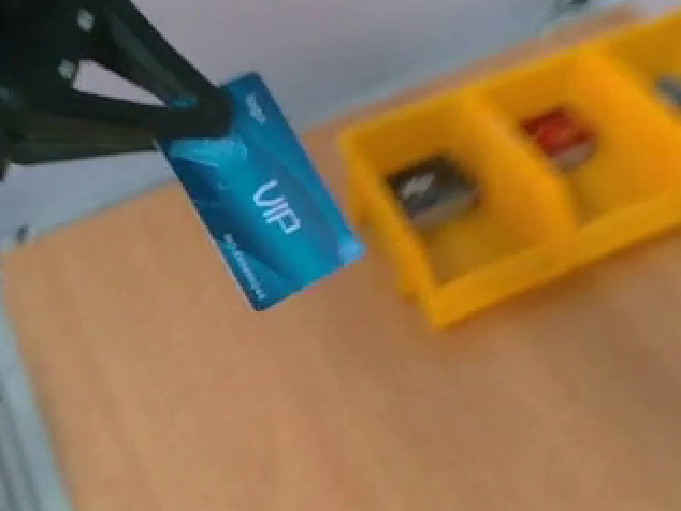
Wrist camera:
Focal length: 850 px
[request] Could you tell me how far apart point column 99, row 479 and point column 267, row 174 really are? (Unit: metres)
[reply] Around 0.362 metres
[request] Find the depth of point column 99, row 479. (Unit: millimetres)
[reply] Around 594 millimetres
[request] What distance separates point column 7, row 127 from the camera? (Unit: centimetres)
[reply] Around 28.2 centimetres
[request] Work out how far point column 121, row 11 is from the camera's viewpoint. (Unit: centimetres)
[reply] Around 30.5 centimetres
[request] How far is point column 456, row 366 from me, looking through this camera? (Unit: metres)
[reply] Around 0.640 metres
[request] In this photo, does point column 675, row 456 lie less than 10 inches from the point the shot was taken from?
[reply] No
